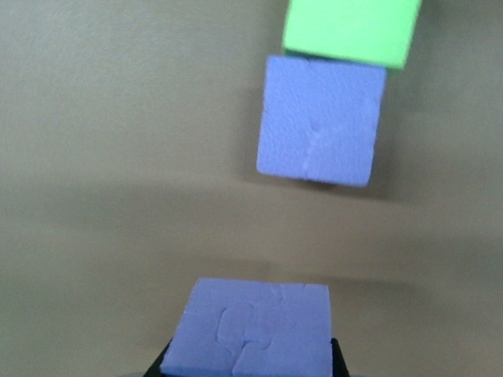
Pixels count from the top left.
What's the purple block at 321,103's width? roughly 2 in
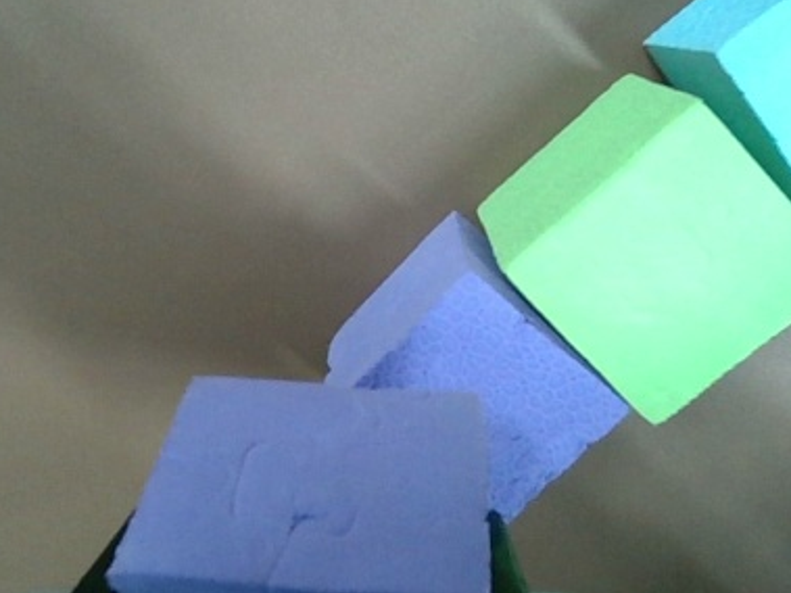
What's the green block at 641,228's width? roughly 2 in
